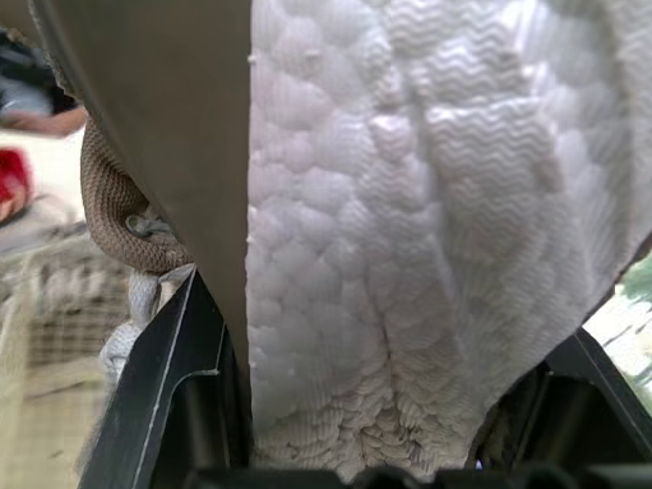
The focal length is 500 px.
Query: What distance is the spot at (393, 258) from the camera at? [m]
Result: 0.062m
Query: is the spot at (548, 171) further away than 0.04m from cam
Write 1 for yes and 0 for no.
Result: 1
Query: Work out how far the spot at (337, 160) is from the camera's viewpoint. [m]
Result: 0.065m
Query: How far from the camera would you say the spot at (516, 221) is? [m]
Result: 0.066m
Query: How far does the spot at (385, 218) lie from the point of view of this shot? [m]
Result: 0.064m
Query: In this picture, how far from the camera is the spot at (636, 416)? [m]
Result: 0.062m
